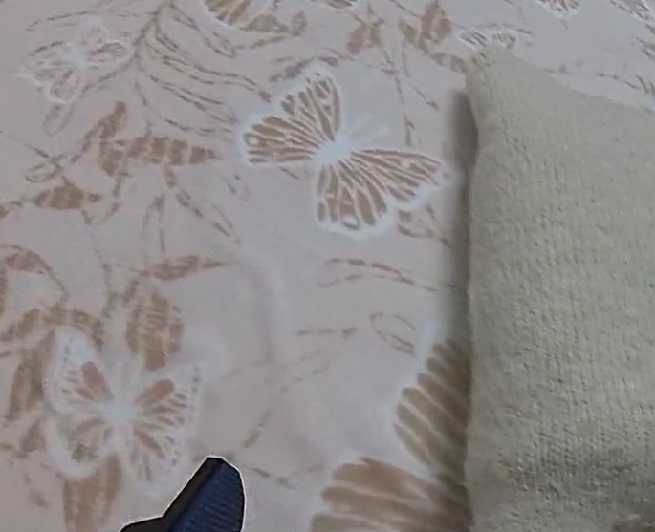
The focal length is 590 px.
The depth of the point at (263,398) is 222 mm.
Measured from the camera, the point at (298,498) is 206 mm away.
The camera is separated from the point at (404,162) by 300 mm.
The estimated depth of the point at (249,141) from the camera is 293 mm.
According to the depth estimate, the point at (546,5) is 412 mm from the camera.
